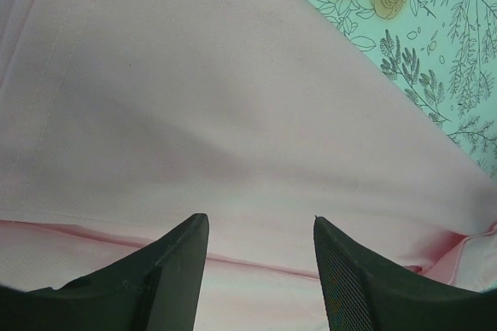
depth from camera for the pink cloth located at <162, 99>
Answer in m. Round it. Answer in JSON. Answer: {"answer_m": 0.16}
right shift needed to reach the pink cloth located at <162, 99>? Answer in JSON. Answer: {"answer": false}
